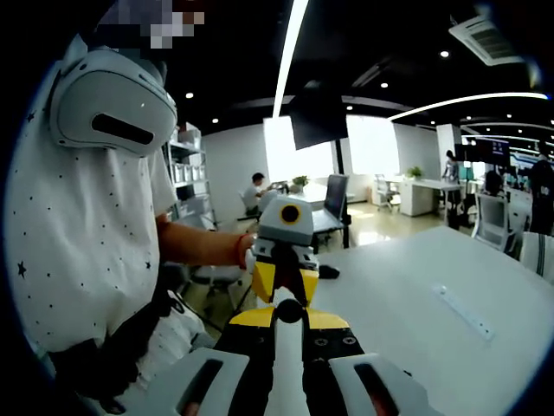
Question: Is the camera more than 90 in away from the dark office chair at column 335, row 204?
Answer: nope

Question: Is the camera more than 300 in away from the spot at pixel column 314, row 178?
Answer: nope

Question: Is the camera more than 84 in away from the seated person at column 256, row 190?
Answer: yep

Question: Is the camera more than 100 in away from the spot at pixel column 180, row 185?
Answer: nope

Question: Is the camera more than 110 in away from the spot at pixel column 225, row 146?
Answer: yep

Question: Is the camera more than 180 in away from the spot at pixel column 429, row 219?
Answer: nope

